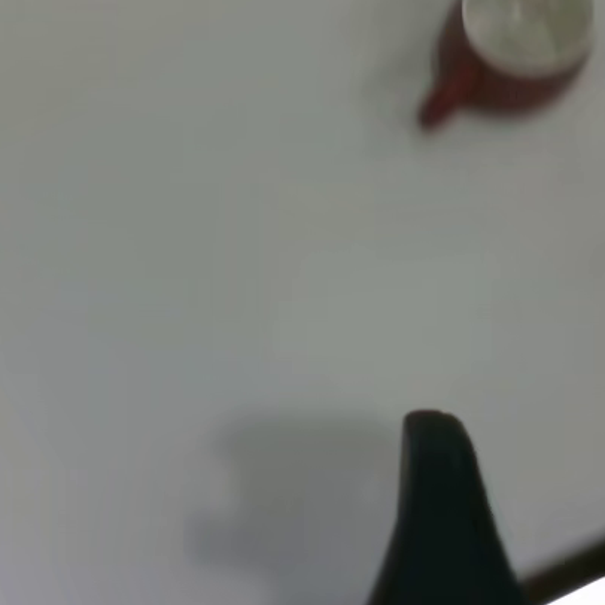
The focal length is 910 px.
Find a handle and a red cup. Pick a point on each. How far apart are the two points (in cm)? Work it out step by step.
Handle: at (455, 87), depth ≈ 53.9 cm
Red cup: at (514, 42), depth ≈ 56.7 cm
Gap across the image ≈ 5.3 cm
Depth gap = 56.7 − 53.9 = 2.8 cm
Total distance = √(gap across the image² + depth gap²) = √(5.3² + 2.8²) = 6.0 cm
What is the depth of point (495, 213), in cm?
58.9
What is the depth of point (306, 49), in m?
0.618
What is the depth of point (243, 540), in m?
0.095
